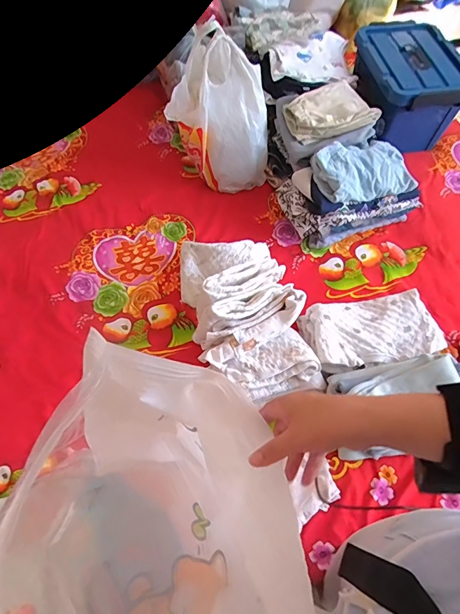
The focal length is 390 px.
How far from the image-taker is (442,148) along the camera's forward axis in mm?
1360

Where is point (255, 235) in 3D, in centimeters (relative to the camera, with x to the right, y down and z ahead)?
(7.3, -20.4, 110.7)

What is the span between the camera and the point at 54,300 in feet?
3.374

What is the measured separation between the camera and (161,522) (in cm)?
70.4

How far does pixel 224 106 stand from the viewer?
100.2 cm

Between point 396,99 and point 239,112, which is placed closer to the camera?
point 239,112

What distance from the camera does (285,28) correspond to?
1.296 meters

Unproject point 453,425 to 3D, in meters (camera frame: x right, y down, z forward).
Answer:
(0.181, 0.096, 0.314)

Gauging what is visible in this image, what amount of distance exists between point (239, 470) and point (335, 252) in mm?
818

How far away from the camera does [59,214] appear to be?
1.178m

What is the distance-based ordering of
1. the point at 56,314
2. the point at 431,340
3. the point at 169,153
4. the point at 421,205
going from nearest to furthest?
the point at 431,340, the point at 56,314, the point at 421,205, the point at 169,153

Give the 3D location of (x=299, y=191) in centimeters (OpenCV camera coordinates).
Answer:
(18.6, -30.9, 103.5)

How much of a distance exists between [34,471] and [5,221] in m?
1.115

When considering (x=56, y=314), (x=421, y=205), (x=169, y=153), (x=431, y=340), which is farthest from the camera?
(x=169, y=153)

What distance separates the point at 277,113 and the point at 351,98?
8.59 inches

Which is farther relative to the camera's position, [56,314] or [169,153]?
[169,153]

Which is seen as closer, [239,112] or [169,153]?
[239,112]

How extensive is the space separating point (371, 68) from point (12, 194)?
1.177 metres

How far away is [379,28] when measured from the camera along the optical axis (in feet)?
4.111

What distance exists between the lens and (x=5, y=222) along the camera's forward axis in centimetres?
117.8

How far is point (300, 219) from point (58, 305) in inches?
27.09

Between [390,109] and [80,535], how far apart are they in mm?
1352

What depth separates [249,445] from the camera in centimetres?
43.4
